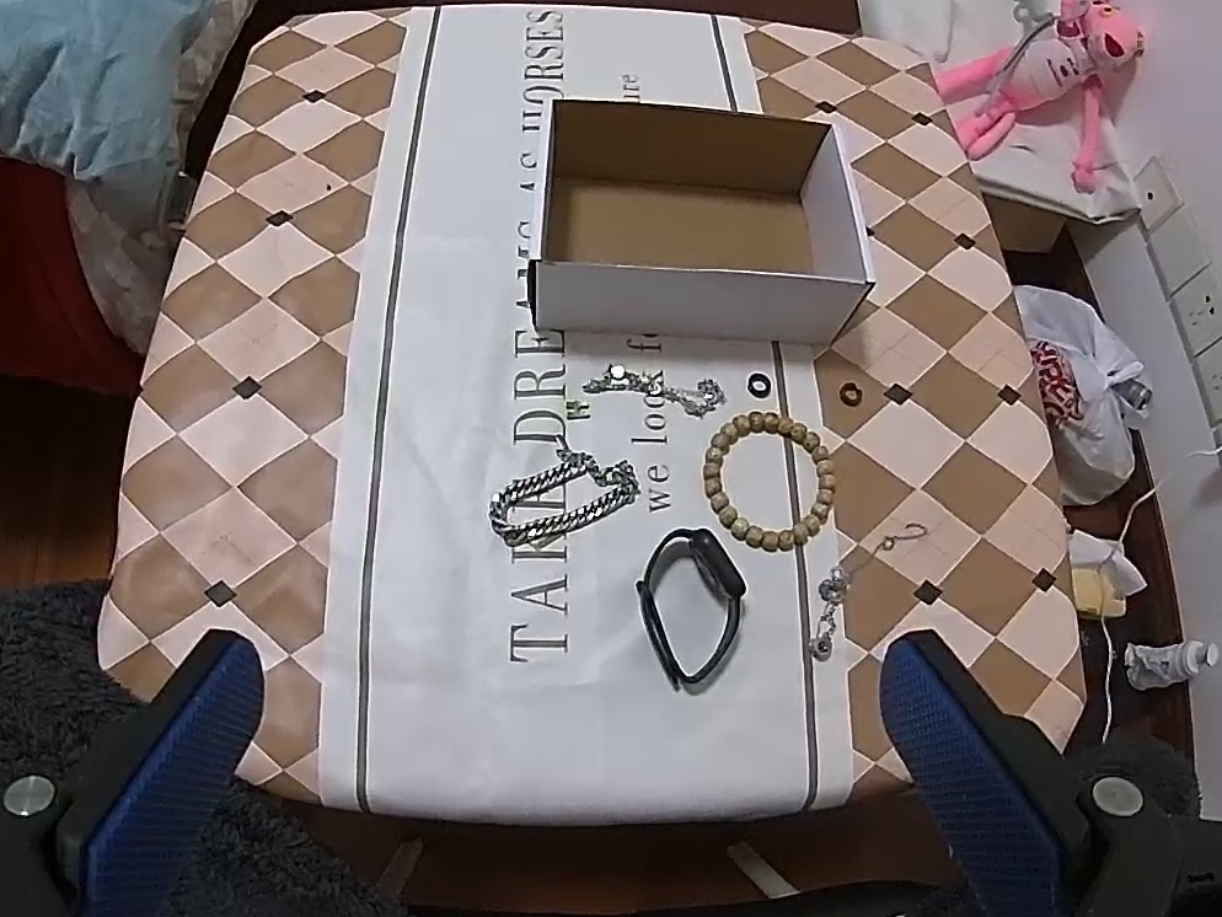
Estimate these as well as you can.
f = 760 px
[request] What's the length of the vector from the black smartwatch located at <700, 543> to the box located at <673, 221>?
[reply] 20.9 cm
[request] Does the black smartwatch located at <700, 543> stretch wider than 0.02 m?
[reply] yes
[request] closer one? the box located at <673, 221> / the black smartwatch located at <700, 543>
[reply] the black smartwatch
